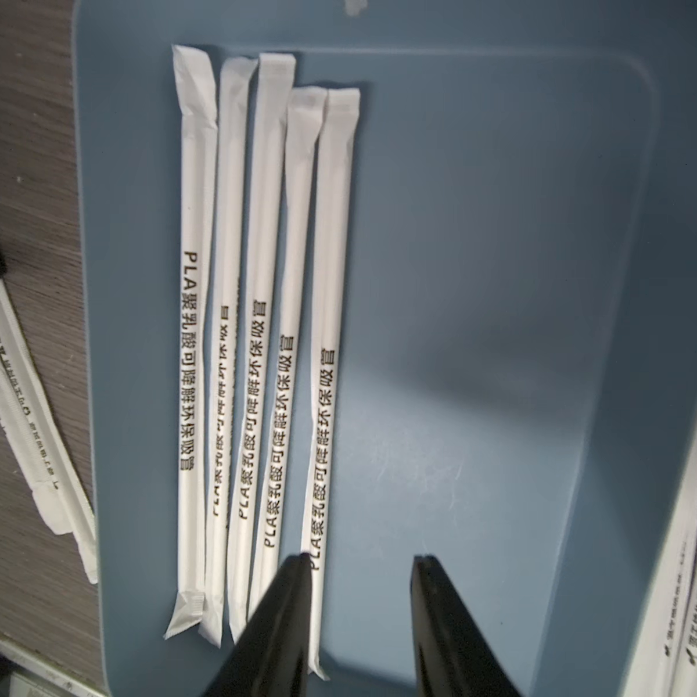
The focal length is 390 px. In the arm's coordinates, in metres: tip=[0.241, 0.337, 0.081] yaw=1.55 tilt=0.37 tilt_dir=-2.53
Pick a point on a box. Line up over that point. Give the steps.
Box: at (495, 302)
Where the gripper would land: (411, 459)
Error right in the picture ≈ 0.029 m
Error up in the picture ≈ 0.059 m
Picture right, in the arm's axes = (cos(yaw), sin(yaw)) = (cos(1.55), sin(1.55)) = (0.021, 1.000)
Picture up, in the arm's axes = (-sin(yaw), cos(yaw)) = (-1.000, 0.021)
Move = error right × picture right + error up × picture up = 0.029 × (0.021, 1.000) + 0.059 × (-1.000, 0.021) = (-0.058, 0.030) m
Target = tip + move = (0.241, 0.337) + (-0.058, 0.030) = (0.183, 0.367) m
Distance to move = √((-0.058)² + 0.030²) = 0.065 m
Lined up already (within 0.02 m)? 0.065 ≥ 0.02, so no
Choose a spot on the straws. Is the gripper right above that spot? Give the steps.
Straws: at (265, 240)
Where the gripper would land: (411, 459)
Error right in the picture ≈ -0.057 m
Error up in the picture ≈ 0.079 m
Picture right, in the arm's axes = (cos(yaw), sin(yaw)) = (cos(1.55), sin(1.55)) = (0.021, 1.000)
Picture up, in the arm's axes = (-sin(yaw), cos(yaw)) = (-1.000, 0.021)
Move = error right × picture right + error up × picture up = -0.057 × (0.021, 1.000) + 0.079 × (-1.000, 0.021) = (-0.080, -0.055) m
Target = tip + move = (0.241, 0.337) + (-0.080, -0.055) = (0.161, 0.282) m
Distance to move = √((-0.080)² + (-0.055)²) = 0.097 m
Lined up (within 0.02 m)? 0.097 ≥ 0.02, so no
